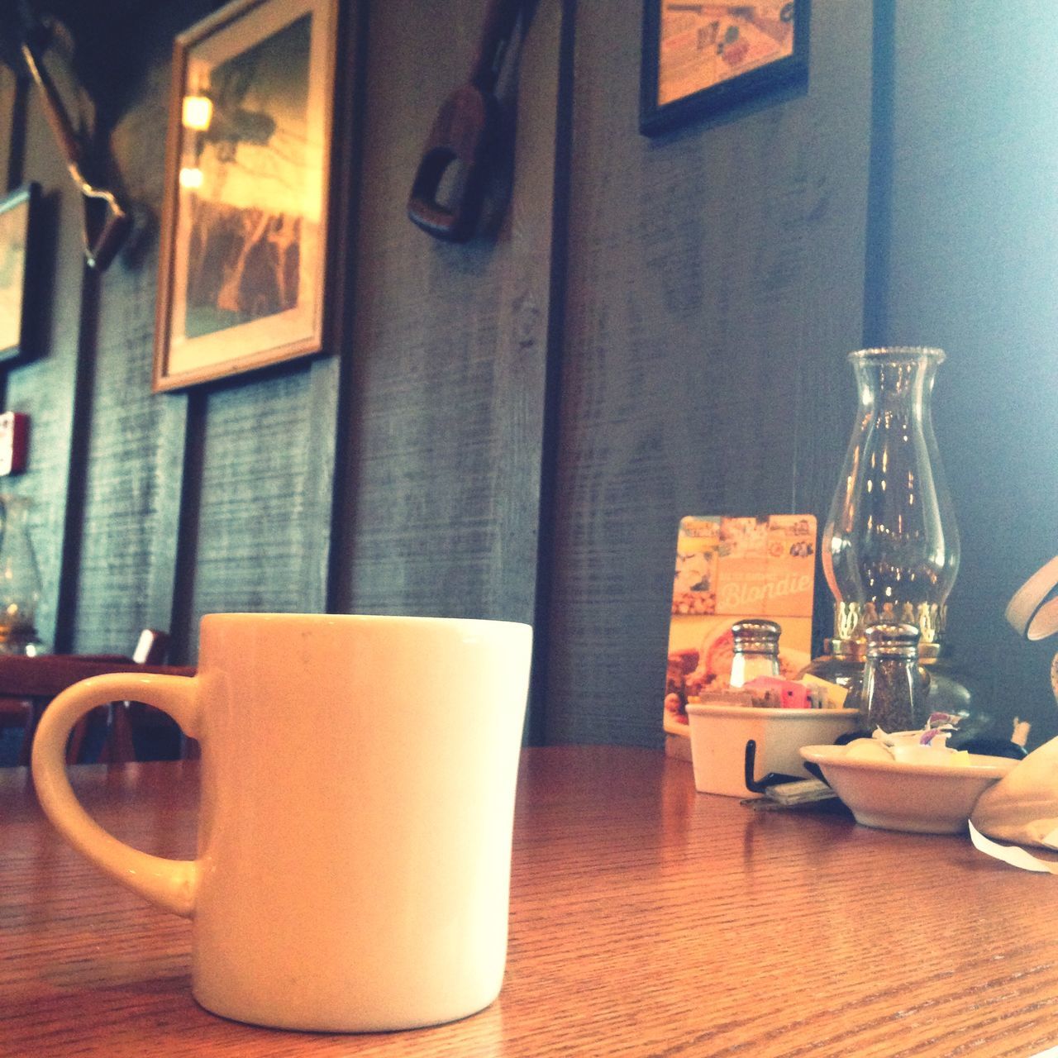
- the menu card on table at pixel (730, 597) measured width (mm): 106
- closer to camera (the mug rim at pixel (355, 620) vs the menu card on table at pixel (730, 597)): mug rim
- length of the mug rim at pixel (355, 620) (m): 0.086
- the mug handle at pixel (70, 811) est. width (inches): 1.8
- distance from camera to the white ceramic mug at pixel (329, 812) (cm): 46.4
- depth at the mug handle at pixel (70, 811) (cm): 48.5
